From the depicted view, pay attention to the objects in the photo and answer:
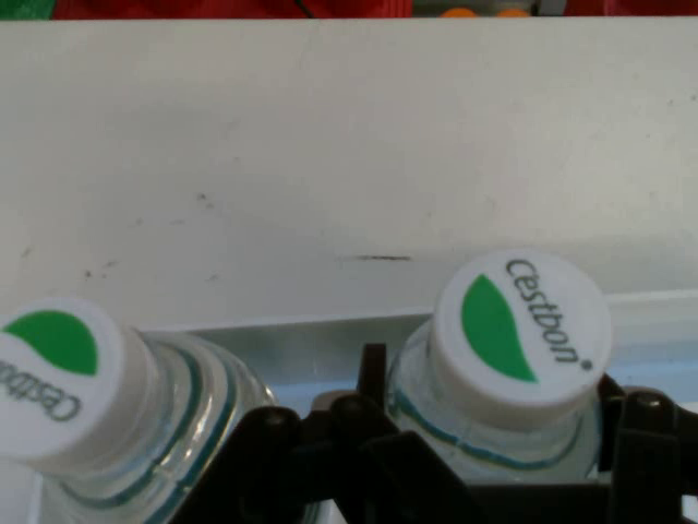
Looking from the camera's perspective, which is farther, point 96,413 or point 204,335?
point 204,335

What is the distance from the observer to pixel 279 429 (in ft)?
0.428

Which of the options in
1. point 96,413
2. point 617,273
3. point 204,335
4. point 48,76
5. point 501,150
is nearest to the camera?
point 96,413

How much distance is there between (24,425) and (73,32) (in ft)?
1.212

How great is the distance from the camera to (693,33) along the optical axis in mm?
398

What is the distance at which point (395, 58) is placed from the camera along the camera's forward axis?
0.401m

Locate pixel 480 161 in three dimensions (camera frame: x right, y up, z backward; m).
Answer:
(0.073, 0.056, -0.367)

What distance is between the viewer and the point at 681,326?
0.266 m

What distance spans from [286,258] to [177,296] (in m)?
0.059

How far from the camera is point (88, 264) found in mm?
350

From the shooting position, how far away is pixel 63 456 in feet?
0.396

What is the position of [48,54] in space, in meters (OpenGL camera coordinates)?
(-0.188, 0.130, -0.417)

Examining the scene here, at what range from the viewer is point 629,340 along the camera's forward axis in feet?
0.917

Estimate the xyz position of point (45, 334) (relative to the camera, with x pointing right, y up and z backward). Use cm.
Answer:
(-5.9, -1.4, -12.9)

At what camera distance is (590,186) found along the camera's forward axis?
14.02 inches

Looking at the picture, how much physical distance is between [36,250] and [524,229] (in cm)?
25.9

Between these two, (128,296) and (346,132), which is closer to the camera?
(128,296)

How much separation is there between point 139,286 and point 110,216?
0.156ft

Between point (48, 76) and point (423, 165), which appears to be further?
point (48, 76)

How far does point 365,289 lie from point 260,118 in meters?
0.126

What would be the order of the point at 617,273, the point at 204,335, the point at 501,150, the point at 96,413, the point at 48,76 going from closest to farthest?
the point at 96,413, the point at 204,335, the point at 617,273, the point at 501,150, the point at 48,76

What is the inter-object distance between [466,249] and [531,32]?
0.155m

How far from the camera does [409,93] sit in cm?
39.0
